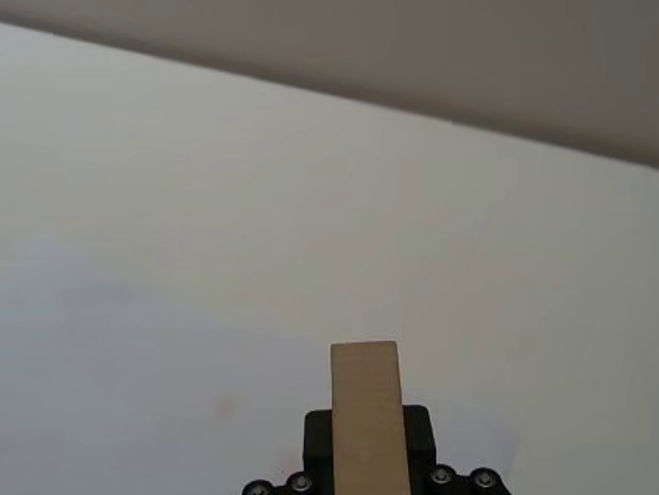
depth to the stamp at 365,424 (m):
0.153
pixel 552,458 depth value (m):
0.205
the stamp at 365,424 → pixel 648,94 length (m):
0.204
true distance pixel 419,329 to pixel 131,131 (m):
0.181
